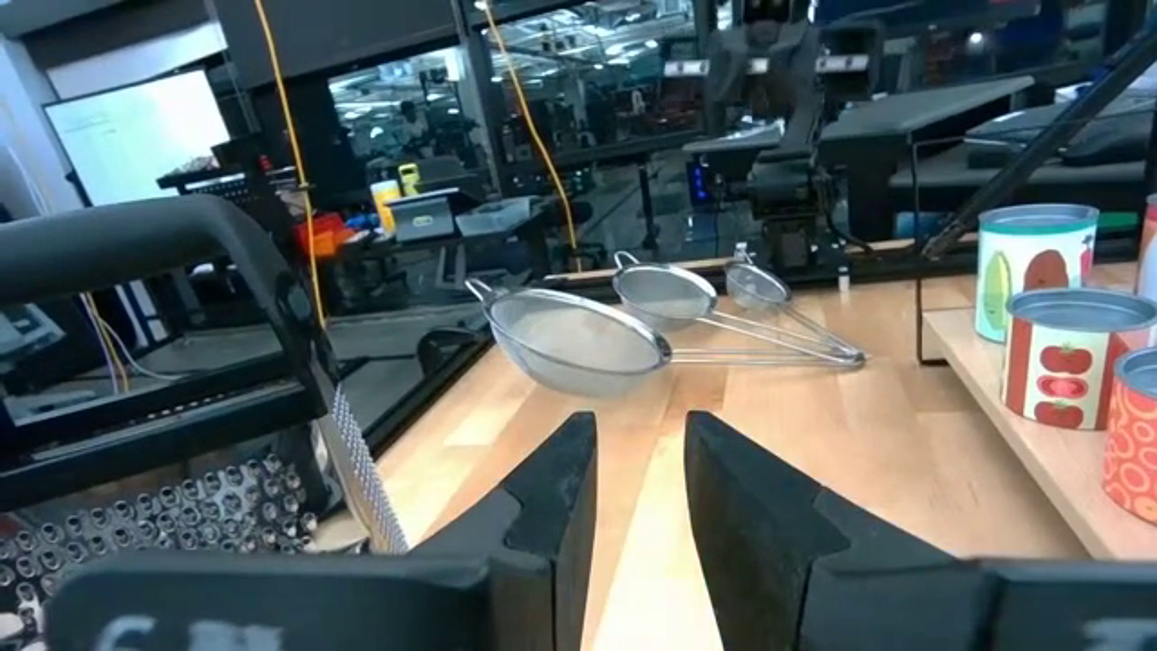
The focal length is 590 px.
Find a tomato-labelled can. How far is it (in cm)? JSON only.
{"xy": [1123, 463], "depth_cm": 24.8}
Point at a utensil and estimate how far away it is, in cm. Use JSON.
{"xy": [669, 297], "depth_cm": 67.6}
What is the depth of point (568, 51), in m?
3.26
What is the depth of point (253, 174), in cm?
246.9
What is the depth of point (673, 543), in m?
0.34
